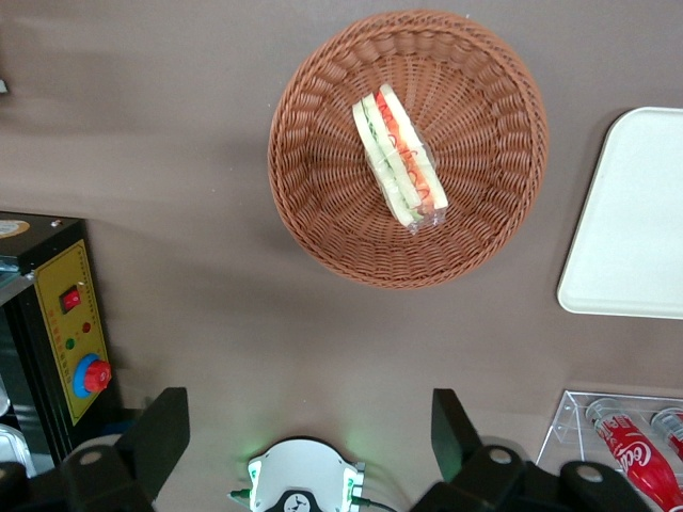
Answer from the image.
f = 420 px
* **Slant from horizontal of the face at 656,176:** 1 deg
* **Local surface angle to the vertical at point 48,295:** 0 deg
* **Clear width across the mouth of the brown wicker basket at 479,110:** 27.3 centimetres
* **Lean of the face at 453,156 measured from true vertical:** 82 deg
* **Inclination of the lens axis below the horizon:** 65 deg
